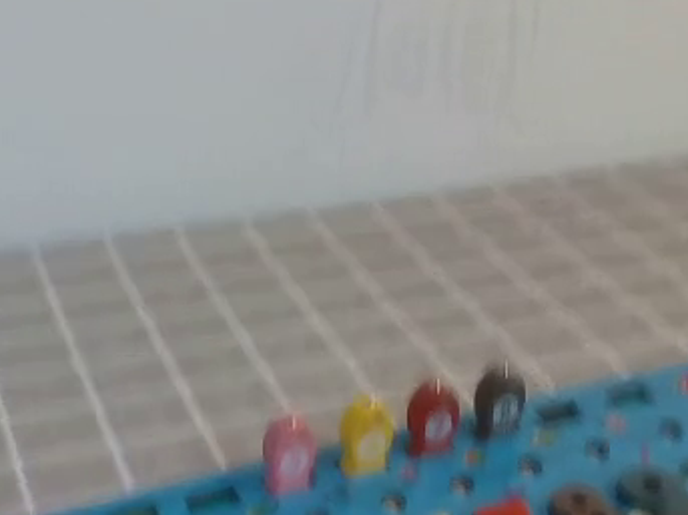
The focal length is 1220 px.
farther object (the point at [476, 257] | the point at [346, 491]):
point at [476, 257]
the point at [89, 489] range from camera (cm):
60
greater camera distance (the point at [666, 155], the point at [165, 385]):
point at [666, 155]
